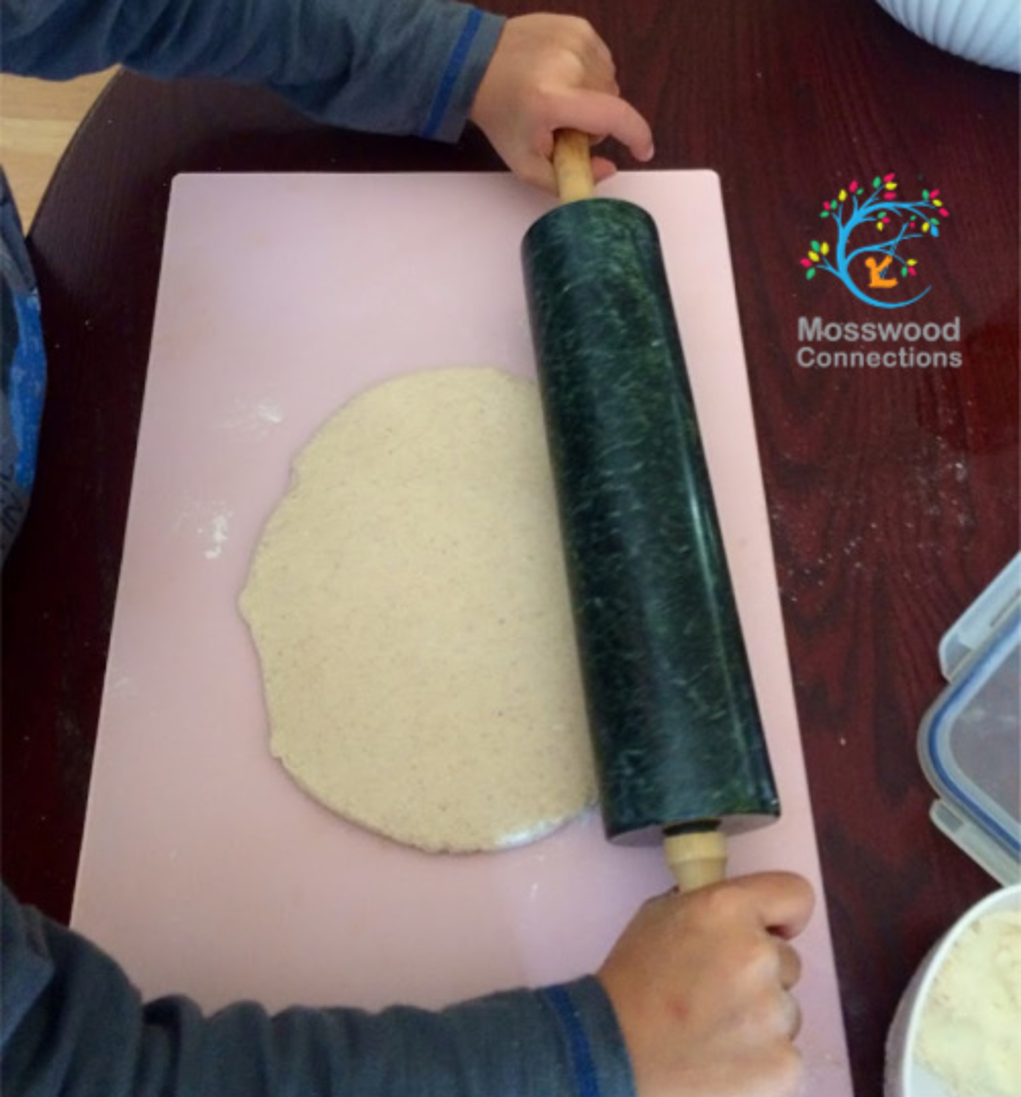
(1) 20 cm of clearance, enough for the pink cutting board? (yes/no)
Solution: no
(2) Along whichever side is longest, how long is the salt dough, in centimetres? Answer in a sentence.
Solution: The span of the salt dough along its longest direction is 20.1 cm.
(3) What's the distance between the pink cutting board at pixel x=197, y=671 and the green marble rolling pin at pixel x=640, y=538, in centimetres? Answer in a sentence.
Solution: Going straight from the pink cutting board at pixel x=197, y=671 to the green marble rolling pin at pixel x=640, y=538 covers 20.3 cm.
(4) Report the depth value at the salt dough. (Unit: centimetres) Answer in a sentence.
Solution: Relative to the camera, the salt dough sits at a depth of 70.1 cm.
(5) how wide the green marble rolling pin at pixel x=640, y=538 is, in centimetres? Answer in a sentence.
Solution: The breadth of the green marble rolling pin at pixel x=640, y=538 is about 5.9 cm.
